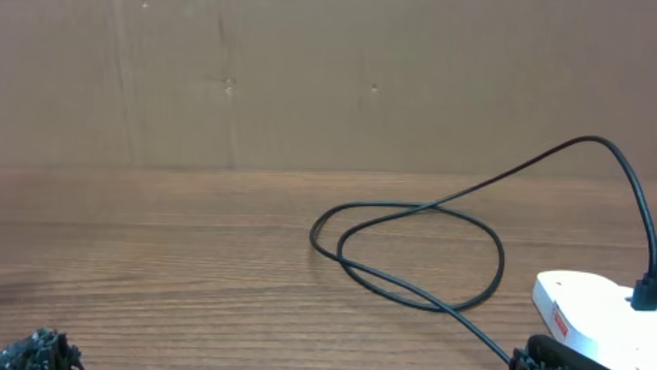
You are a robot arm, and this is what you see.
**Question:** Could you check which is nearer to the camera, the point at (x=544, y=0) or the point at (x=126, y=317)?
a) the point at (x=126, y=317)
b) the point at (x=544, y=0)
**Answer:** a

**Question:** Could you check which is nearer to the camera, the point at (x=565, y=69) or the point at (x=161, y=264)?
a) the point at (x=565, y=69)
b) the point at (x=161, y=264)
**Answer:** b

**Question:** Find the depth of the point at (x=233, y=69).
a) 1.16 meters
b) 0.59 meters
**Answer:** b

